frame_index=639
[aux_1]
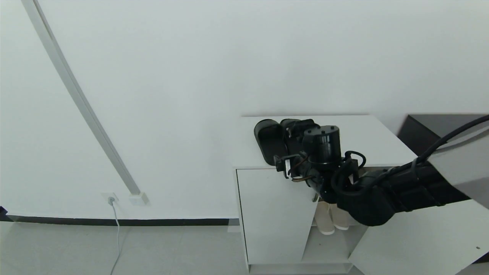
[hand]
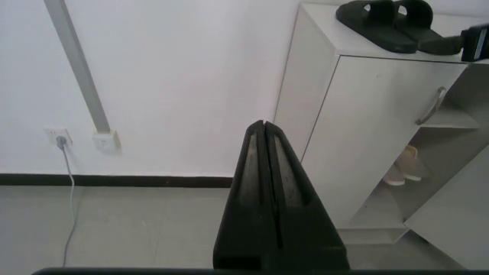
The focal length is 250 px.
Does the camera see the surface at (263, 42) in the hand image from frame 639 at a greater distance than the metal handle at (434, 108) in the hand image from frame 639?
Yes
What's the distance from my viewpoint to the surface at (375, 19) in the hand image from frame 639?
Roughly 45.1cm
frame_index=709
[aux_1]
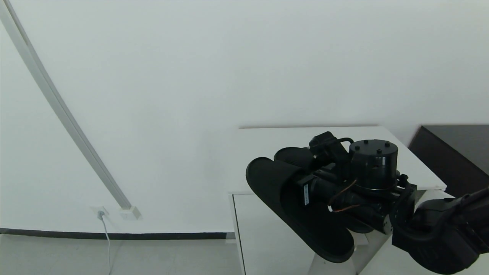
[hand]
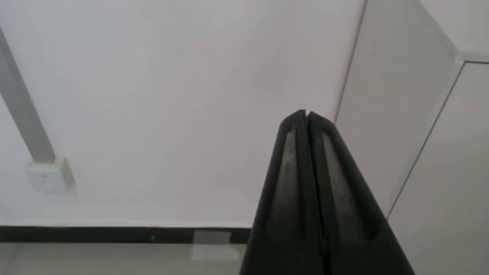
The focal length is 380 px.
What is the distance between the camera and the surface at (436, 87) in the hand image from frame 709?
Roughly 32.4cm
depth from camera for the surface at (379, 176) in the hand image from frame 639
Roughly 59.7cm
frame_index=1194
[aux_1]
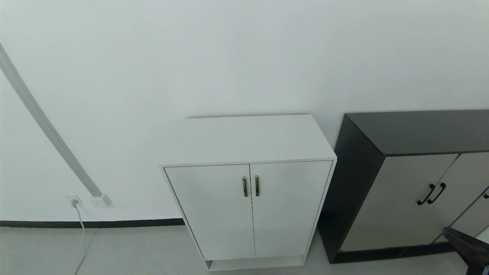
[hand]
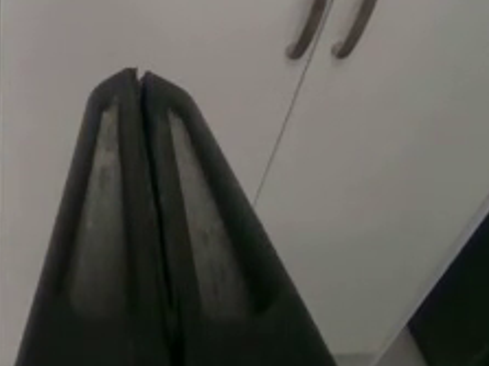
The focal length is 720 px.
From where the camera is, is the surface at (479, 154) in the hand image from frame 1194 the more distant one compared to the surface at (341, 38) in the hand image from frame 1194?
Yes
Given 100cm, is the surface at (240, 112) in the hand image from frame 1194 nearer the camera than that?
Yes
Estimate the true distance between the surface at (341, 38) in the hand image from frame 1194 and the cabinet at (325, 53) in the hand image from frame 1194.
Roughly 1.5cm
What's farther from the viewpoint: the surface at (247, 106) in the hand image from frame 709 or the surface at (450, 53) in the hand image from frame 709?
The surface at (247, 106) in the hand image from frame 709
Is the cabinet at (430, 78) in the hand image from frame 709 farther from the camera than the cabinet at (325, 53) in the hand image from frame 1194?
No
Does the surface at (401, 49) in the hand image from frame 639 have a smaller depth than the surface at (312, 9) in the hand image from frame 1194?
Yes
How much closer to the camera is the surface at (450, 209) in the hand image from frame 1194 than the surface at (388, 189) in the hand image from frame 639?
18.8cm
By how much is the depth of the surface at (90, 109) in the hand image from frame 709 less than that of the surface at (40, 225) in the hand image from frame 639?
18.5cm
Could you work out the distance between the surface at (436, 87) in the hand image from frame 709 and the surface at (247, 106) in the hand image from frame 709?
Roughly 36.4cm
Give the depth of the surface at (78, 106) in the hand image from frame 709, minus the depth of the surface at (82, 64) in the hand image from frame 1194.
18.8cm
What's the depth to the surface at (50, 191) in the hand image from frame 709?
Roughly 79.8cm
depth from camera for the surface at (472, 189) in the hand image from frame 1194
Roughly 70.6cm
